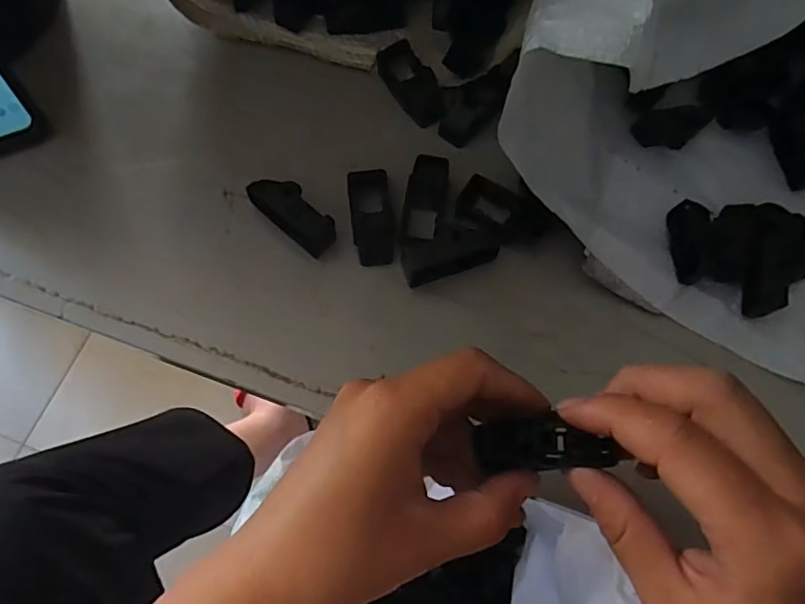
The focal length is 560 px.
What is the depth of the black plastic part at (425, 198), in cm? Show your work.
Endpoints: (432, 155), (420, 240)
Real span ≈ 4.6 cm
Apparent span = √((432 − 420)² + (240 − 155)²) = 86 px
Depth = focal length × real span ÷ apparent span = 560 × 4.6 ÷ 86 = 30.0 cm
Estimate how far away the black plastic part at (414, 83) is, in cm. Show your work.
Endpoints: (386, 47), (437, 122)
Real span ≈ 5.4 cm
Apparent span = √((437 − 386)² + (122 − 47)²) = 91 px
Depth = focal length × real span ÷ apparent span = 560 × 5.4 ÷ 91 = 33.2 cm
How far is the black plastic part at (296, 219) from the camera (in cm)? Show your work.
Endpoints: (256, 180), (330, 246)
Real span ≈ 5.2 cm
Apparent span = √((330 − 256)² + (246 − 180)²) = 99 px
Depth = focal length × real span ÷ apparent span = 560 × 5.2 ÷ 99 = 29.4 cm
